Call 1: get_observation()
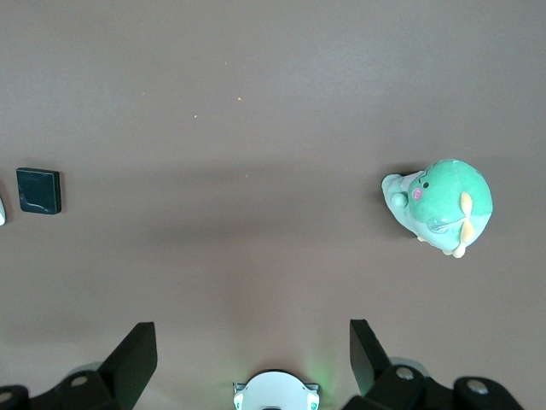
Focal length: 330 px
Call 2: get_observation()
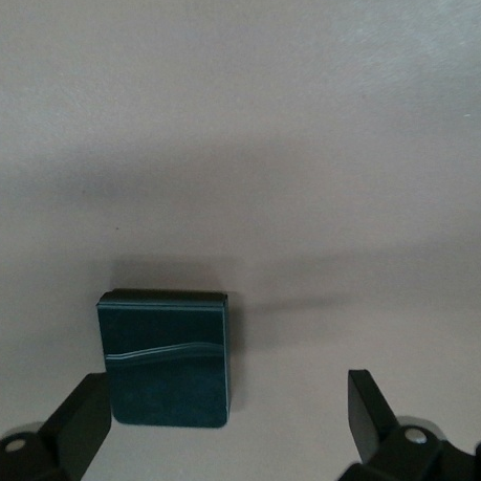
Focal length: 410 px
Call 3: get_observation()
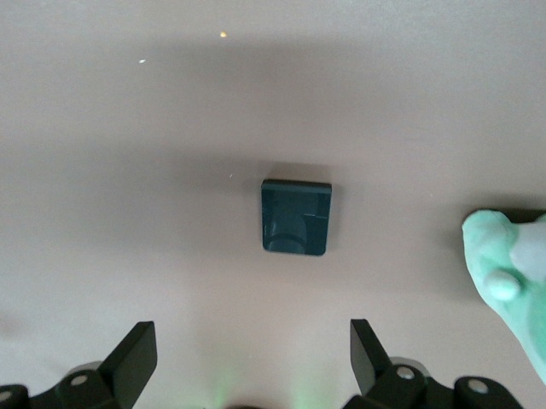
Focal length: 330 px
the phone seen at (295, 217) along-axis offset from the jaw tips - 0.181 meters.
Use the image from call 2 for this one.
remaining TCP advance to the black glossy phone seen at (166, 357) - 0.055 meters.
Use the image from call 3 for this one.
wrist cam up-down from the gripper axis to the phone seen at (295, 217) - Up: 0.028 meters.
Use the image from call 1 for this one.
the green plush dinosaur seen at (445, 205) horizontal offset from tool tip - Right: 0.230 meters.
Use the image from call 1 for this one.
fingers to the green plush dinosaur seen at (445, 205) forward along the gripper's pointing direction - 0.258 meters.
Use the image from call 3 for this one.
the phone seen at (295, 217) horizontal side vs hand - Right.
